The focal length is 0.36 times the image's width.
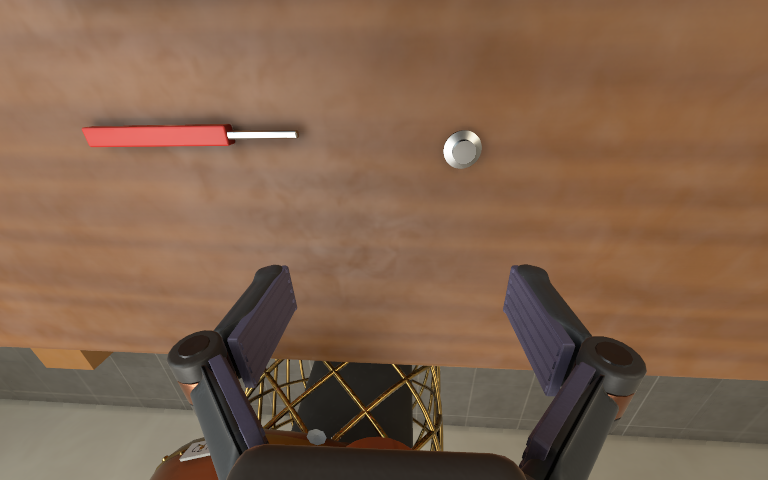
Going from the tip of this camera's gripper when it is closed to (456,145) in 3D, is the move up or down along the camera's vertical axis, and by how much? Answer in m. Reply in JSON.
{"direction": "up", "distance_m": 0.104}

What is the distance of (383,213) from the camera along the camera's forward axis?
1.010ft

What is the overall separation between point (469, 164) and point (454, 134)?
3.1 cm

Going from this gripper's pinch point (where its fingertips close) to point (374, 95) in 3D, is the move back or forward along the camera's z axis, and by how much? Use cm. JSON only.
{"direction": "forward", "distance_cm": 12.2}

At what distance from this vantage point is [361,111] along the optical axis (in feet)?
0.863

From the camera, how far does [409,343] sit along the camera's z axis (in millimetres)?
394

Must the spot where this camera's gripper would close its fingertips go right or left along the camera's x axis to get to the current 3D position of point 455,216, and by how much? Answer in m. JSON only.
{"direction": "right", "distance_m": 0.068}

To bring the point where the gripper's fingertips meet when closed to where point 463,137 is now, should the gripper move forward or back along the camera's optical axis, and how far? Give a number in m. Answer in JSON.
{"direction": "forward", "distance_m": 0.128}

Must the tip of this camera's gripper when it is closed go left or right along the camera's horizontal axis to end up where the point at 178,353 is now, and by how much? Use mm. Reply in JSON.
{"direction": "left", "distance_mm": 67}

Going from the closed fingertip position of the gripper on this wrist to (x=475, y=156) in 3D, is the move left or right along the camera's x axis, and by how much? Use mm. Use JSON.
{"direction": "right", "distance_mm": 78}

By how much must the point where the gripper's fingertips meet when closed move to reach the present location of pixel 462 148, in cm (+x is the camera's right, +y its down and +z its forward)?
(6.3, -10.1, 12.4)

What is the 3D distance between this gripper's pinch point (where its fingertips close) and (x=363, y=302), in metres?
0.241

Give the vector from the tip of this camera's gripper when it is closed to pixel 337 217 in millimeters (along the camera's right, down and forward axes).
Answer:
(-56, -45, 179)

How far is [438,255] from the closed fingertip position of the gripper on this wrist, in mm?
200

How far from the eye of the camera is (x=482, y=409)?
1.711 m

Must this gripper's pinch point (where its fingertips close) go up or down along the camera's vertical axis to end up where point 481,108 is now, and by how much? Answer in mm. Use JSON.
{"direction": "up", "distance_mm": 135}

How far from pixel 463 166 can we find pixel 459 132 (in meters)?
0.031

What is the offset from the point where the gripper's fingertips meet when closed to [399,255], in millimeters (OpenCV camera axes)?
(11, -4, 196)

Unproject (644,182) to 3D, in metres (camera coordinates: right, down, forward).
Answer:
(0.242, -0.054, 0.274)

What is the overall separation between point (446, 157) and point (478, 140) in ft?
0.102
